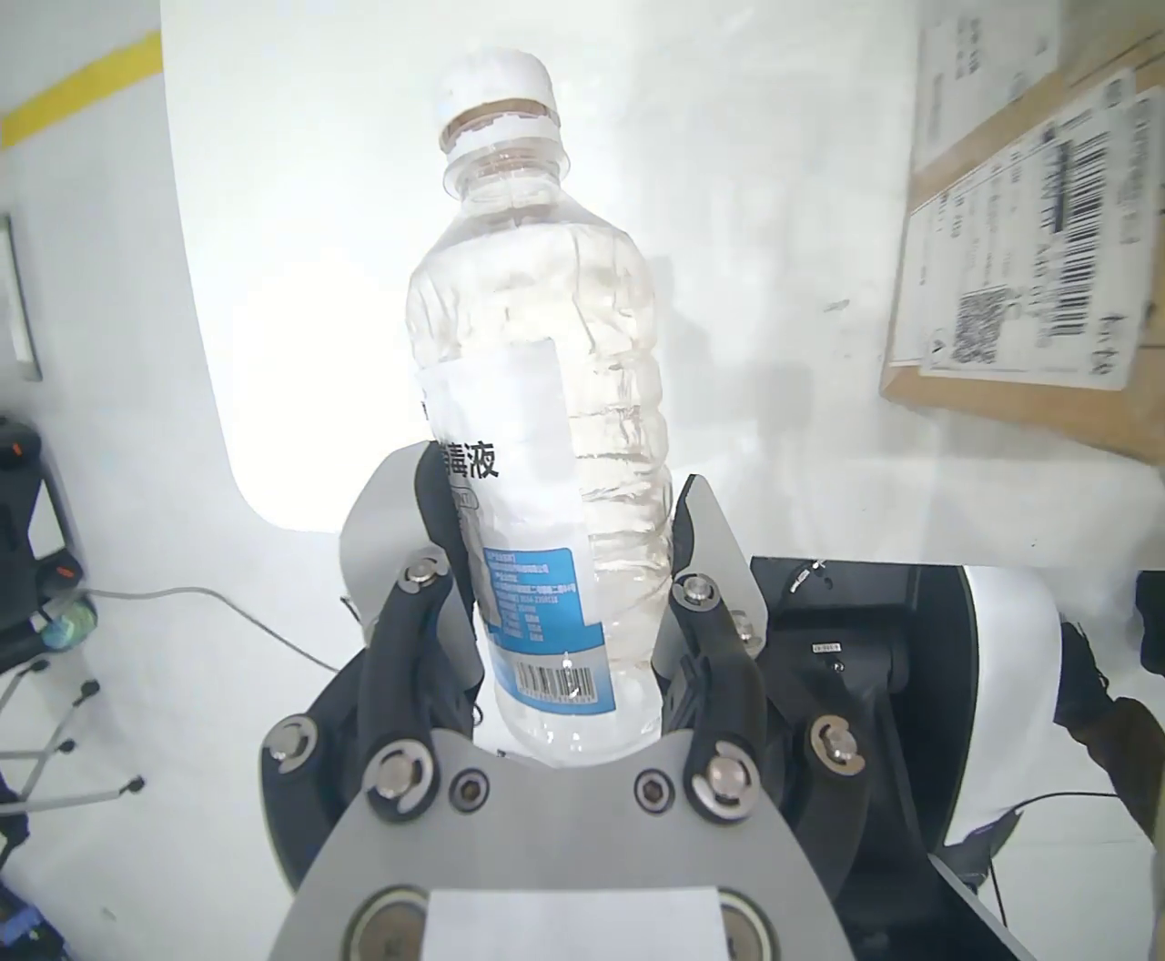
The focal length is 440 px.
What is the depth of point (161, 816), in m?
1.517
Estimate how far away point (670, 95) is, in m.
0.223
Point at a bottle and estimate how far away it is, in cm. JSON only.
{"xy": [531, 301], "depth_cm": 8.9}
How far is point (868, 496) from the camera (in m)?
0.252
